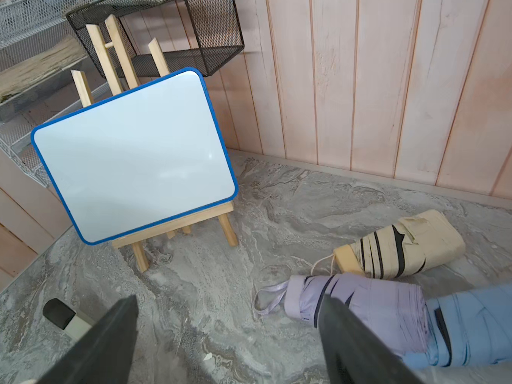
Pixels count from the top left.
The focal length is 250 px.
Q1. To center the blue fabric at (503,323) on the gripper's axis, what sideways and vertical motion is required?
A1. right 0.281 m, down 0.164 m

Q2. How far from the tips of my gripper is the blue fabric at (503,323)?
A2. 0.343 m

